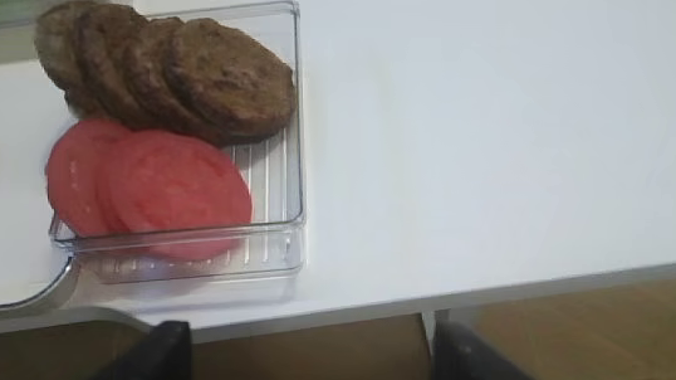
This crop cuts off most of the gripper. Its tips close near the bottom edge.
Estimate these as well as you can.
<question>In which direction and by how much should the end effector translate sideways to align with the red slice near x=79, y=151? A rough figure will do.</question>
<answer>That's 13 centimeters left.</answer>
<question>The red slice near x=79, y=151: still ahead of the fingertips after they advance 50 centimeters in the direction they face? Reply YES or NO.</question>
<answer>NO.</answer>
